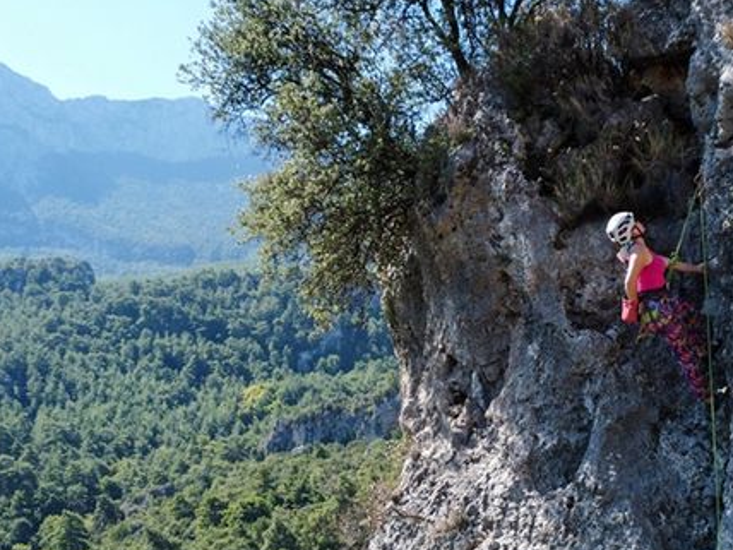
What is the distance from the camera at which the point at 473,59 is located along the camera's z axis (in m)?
12.9

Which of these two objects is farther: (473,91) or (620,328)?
(473,91)

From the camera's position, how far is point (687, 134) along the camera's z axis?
972 cm

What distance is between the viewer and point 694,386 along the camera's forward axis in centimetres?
811

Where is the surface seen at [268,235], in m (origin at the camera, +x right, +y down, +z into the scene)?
(-1.52, -0.61, 13.90)

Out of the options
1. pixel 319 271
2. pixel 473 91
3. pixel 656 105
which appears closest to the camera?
pixel 656 105

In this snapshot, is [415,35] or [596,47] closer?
[596,47]

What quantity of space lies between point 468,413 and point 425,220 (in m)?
2.74

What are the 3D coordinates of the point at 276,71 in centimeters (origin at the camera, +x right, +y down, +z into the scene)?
(-136, -308, 1361)

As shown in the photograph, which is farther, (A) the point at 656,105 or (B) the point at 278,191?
(B) the point at 278,191

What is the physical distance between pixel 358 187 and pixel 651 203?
4503 millimetres

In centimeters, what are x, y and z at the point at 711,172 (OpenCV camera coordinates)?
(331, -98, 862)

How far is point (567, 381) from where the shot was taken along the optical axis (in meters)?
9.67

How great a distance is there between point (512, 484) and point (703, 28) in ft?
17.2

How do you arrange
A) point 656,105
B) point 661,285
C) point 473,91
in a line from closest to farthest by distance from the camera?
point 661,285
point 656,105
point 473,91

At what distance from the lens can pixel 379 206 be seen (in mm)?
12978

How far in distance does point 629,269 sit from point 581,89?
315 centimetres

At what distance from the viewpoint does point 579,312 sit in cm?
985

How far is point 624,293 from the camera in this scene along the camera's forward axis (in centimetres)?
909

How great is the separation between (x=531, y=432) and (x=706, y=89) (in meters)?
4.04

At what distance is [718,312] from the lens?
8.14 metres

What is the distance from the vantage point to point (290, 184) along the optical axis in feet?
43.9

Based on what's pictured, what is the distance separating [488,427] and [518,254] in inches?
83.3
